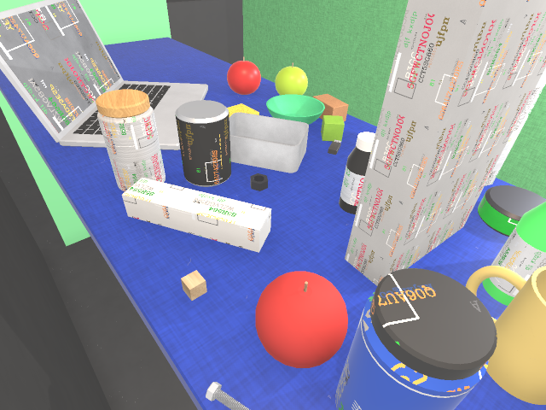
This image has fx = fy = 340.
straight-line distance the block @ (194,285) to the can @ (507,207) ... 41cm.
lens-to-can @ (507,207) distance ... 45cm.
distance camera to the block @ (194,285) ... 35cm.
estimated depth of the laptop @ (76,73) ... 67cm.
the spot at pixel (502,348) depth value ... 29cm.
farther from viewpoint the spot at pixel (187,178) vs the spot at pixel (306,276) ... The spot at pixel (187,178).
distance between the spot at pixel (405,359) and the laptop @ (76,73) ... 75cm.
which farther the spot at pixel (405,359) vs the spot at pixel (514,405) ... The spot at pixel (514,405).
